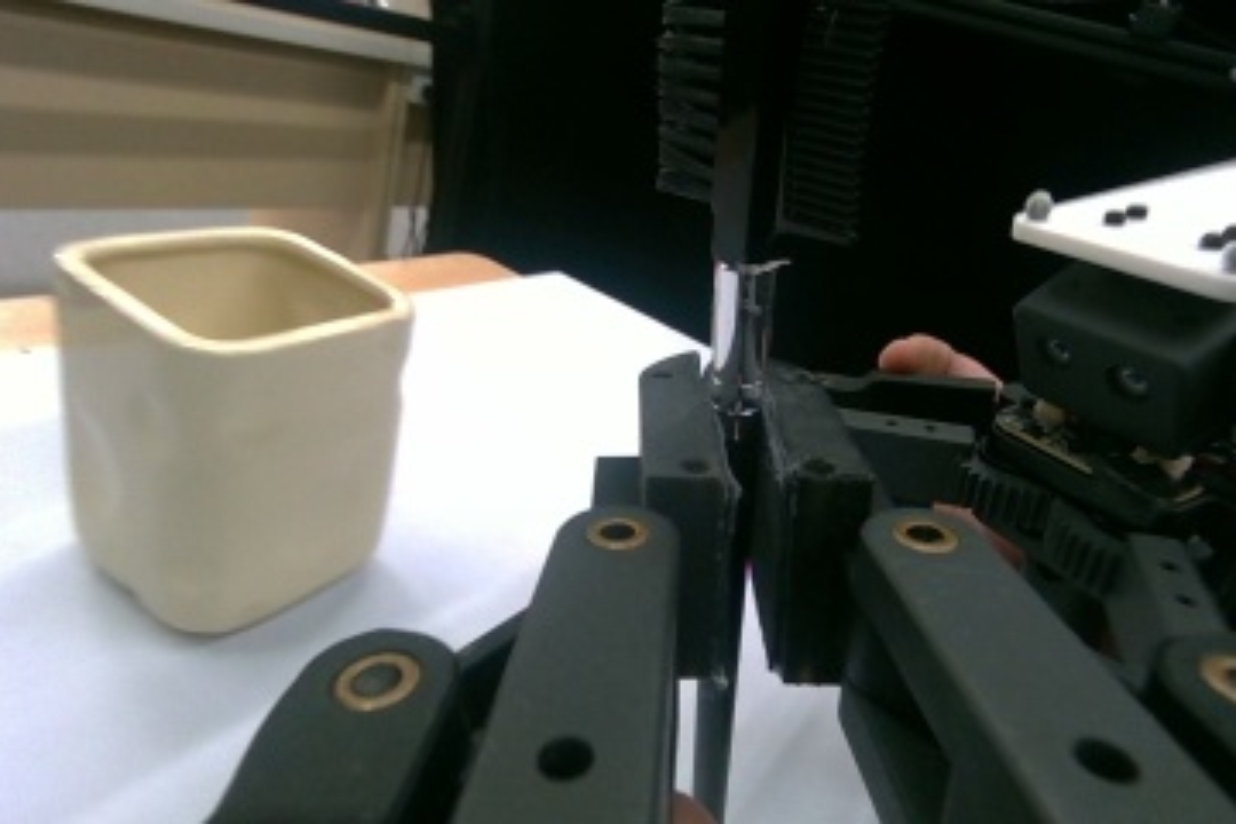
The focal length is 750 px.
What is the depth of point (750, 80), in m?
0.084
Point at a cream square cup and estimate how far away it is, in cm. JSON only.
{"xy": [238, 530], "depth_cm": 21.9}
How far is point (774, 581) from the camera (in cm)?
8.6
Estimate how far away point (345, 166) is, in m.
1.777
